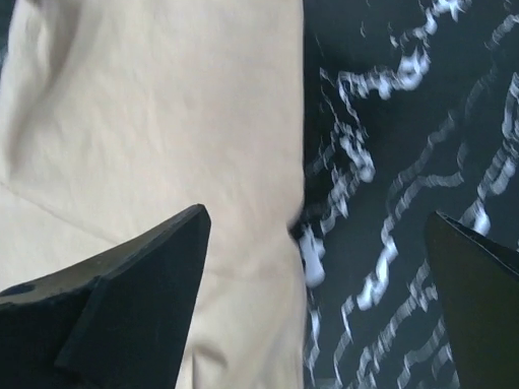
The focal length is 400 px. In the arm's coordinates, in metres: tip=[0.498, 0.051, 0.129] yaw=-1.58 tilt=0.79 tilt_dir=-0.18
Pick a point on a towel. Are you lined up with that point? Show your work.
Towel: at (149, 100)
Spot straight below the gripper: (286, 183)
Offset right in the image ≈ -0.082 m
Offset up in the image ≈ 0.053 m
Image right, in the arm's axes = (cos(yaw), sin(yaw)) = (cos(-1.58), sin(-1.58)) = (-0.009, -1.000)
Image up, in the arm's axes = (-sin(yaw), cos(yaw)) = (1.000, -0.009)
Move = offset right · image right + offset up · image up = -0.082 · (-0.009, -1.000) + 0.053 · (1.000, -0.009) = (0.054, 0.082) m
New position = tip + move = (0.498, 0.051) + (0.054, 0.082) = (0.552, 0.133) m
Length of the move = √(0.054² + 0.082²) = 0.098 m
Lined up (within 0.02 m)? 0.098 ≥ 0.02, so no
